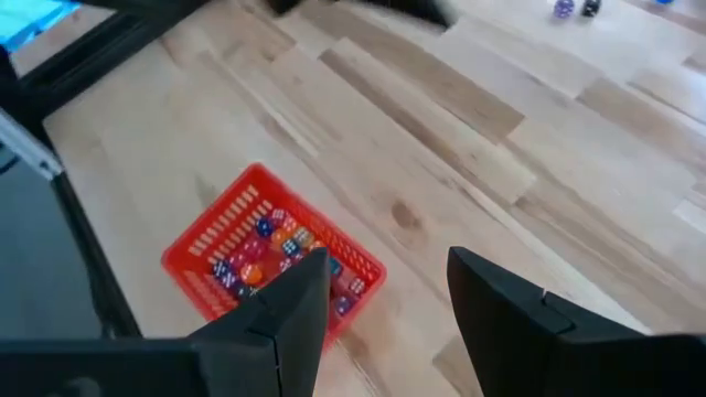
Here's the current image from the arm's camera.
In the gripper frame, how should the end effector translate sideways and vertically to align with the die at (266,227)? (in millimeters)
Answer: 99 mm to the left and 87 mm down.
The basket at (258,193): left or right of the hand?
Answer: Left.
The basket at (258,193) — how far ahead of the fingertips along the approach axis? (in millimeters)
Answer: About 212 mm.
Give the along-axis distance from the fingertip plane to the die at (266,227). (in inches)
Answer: About 8.2 in.
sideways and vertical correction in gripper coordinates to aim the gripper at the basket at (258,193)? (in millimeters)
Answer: 104 mm to the left and 55 mm down.
